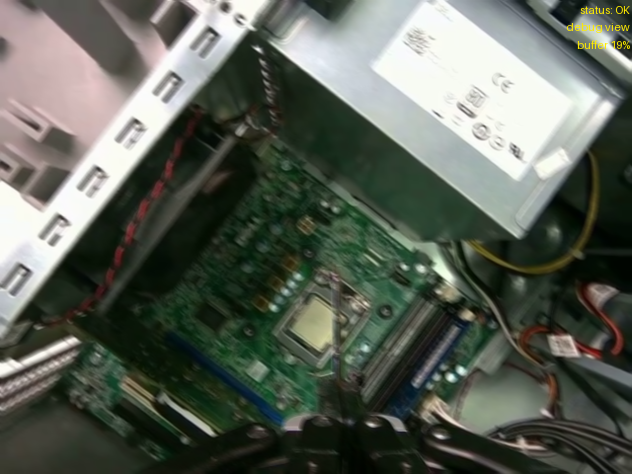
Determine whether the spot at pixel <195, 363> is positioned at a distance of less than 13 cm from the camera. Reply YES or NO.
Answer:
NO
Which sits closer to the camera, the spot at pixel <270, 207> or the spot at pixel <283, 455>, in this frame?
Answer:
the spot at pixel <283, 455>
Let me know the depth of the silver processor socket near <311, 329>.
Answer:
approx. 29.4 cm
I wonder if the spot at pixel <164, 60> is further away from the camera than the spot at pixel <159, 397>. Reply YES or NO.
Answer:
NO
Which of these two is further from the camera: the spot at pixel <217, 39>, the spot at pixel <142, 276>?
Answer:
the spot at pixel <142, 276>
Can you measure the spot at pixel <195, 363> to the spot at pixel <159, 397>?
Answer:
approx. 4.2 cm
